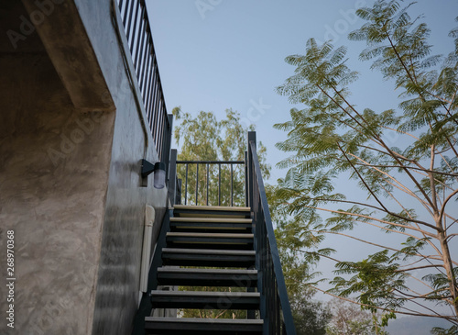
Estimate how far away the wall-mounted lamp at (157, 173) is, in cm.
280.7
